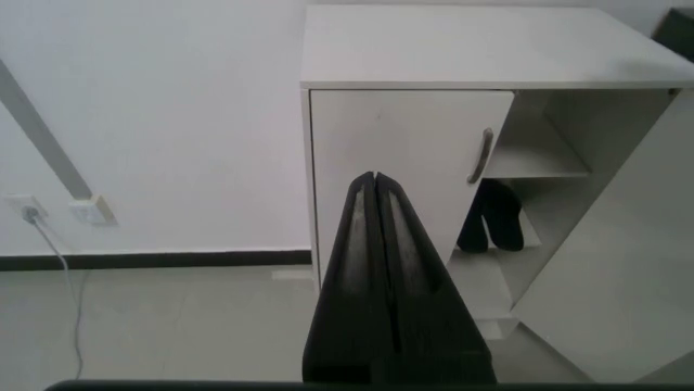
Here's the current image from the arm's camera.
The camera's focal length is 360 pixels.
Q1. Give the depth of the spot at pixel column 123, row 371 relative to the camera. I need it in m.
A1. 0.890 m

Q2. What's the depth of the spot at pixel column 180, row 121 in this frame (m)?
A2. 0.751 m

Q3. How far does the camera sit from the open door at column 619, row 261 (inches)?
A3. 24.3 in

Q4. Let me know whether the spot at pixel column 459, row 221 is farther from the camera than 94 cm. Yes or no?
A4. no

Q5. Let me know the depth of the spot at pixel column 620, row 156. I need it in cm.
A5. 56.4 cm

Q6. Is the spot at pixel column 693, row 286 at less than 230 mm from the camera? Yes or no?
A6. no

